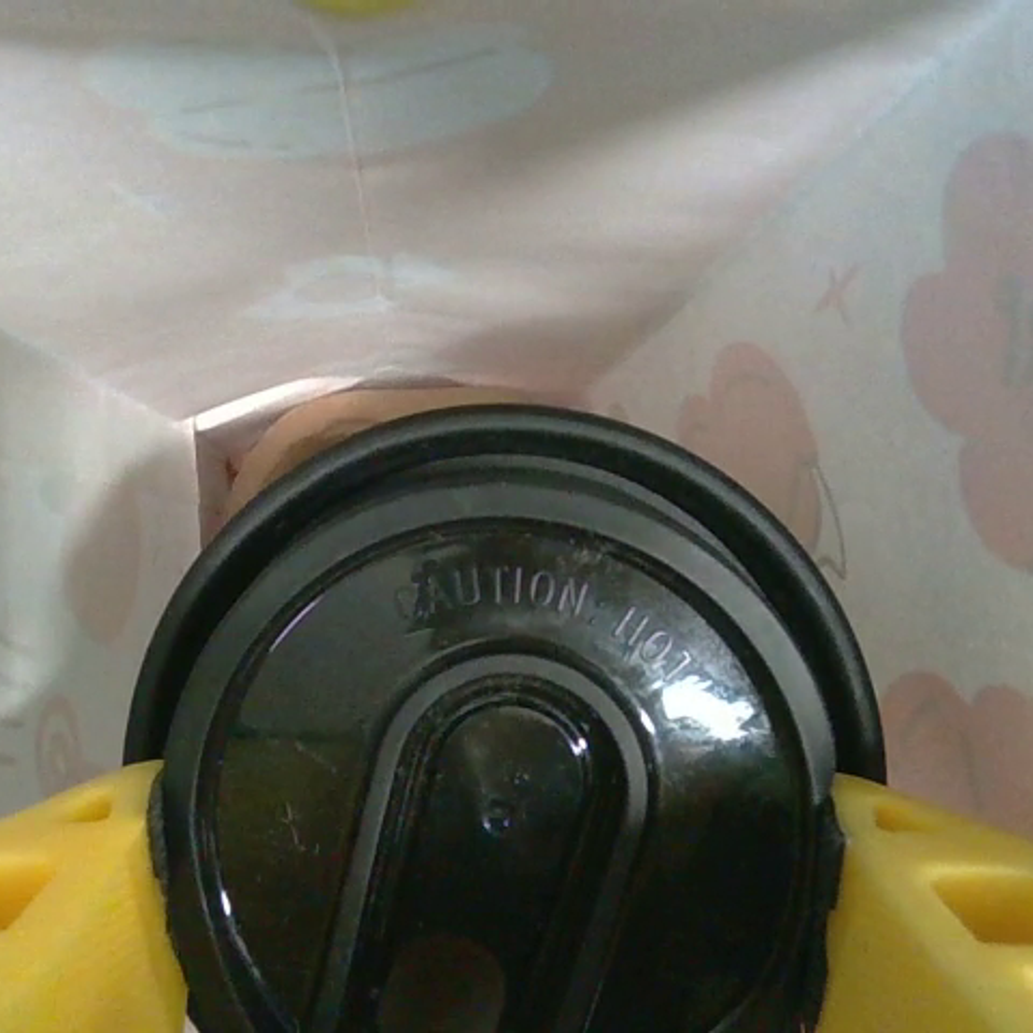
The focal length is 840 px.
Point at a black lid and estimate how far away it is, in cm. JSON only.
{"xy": [504, 700], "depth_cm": 8.2}
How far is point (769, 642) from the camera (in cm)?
8.0
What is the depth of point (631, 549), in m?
0.080
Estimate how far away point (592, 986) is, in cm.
7.8
